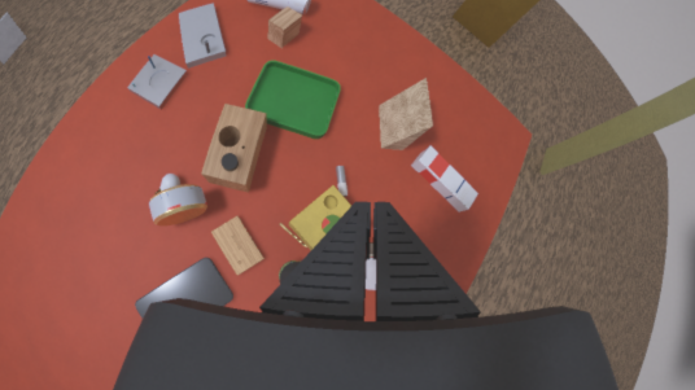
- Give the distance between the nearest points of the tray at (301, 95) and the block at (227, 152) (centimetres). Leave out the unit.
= 0.7
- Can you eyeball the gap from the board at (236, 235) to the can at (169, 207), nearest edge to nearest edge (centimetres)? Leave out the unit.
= 3.0
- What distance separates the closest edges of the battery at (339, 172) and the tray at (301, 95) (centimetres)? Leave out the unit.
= 5.7
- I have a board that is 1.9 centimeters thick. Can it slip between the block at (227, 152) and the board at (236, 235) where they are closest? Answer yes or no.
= Yes.
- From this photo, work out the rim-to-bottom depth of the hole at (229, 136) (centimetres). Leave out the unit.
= 4.8
